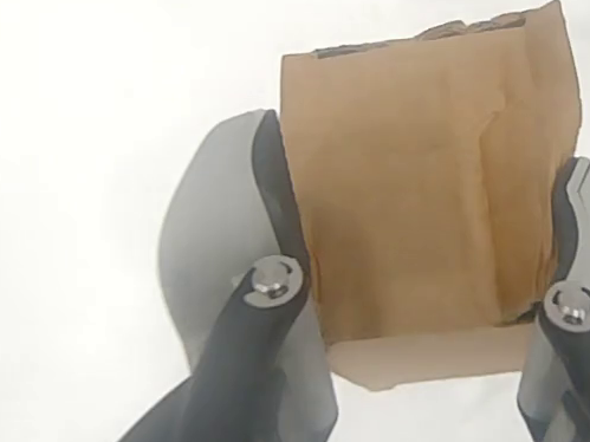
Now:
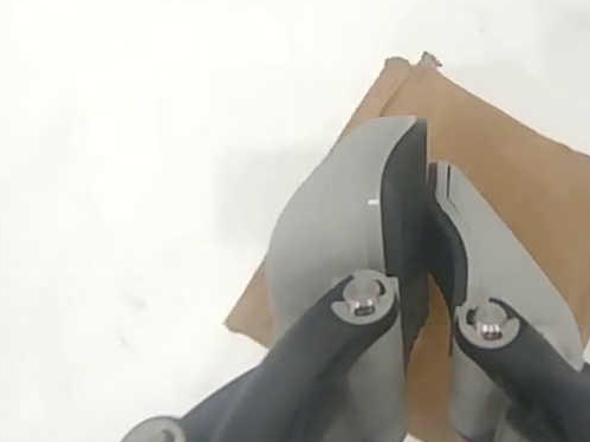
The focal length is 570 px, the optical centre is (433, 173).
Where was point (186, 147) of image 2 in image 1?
[201, 129]
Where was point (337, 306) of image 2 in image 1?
moved
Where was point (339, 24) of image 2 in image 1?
[285, 32]
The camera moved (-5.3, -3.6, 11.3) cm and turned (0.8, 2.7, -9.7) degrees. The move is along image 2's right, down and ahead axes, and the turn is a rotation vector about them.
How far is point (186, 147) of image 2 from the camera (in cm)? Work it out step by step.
In image 1: (201, 129)
Lens distortion: small
Without the rotation = (201, 129) rotated by (-0.8, -2.7, 9.7) degrees = (180, 95)
Parallax in y = 95 − 147 = -52 px
Pixels from centre = 95 − 173 = -78 px
Depth = (focal length × move down − pixels from centre × move ahead) / parallax = (570 × (-3.6) − (-78) × 11.3) / (-52) = (-2052 − (-881.4)) / (-52) = -1170.6 / (-52) = 22.5 cm
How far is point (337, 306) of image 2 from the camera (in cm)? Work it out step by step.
In image 1: it moved, so can't triangulate
Depth by eye ≈ 9.2 cm
